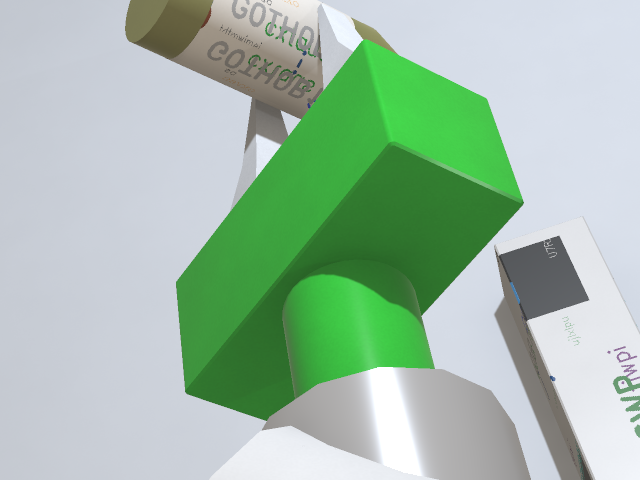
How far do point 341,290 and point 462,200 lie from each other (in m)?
0.045

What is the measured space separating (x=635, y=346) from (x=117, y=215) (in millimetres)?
309

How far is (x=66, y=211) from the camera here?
830 millimetres

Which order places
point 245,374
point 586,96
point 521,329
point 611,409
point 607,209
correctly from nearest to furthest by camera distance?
point 245,374 → point 611,409 → point 521,329 → point 607,209 → point 586,96

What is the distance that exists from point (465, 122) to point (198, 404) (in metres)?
0.304

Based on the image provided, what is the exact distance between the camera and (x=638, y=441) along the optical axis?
61.2 centimetres

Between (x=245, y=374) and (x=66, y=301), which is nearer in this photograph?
(x=245, y=374)

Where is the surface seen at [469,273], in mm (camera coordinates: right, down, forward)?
(74, 17, 739)

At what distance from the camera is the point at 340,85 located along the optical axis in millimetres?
464

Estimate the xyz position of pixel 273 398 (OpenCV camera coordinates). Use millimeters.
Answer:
(-15, 52, 490)

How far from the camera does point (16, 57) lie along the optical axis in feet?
3.044

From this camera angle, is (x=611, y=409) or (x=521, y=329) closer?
(x=611, y=409)

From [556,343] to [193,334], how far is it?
21.5 centimetres

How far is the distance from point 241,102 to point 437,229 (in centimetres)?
42.2

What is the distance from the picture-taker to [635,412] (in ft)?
2.036

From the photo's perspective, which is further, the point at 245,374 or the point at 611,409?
the point at 611,409

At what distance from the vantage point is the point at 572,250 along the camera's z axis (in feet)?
2.241

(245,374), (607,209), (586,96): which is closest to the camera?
(245,374)

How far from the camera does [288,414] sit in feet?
1.296

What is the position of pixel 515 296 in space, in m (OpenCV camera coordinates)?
(0.088, 0.025, 0.674)

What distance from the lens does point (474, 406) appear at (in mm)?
393

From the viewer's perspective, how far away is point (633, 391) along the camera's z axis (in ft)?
2.058
